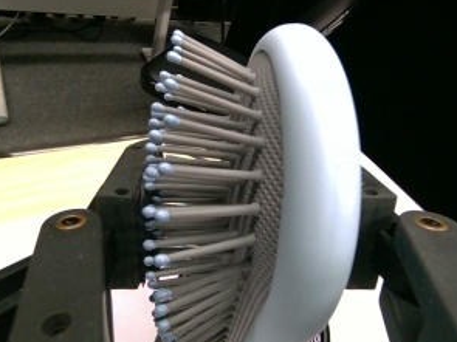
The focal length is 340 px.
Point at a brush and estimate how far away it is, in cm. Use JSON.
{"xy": [253, 174], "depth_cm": 8.0}
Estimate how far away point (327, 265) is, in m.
0.064
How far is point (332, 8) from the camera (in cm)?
71.4
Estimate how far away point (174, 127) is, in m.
0.084
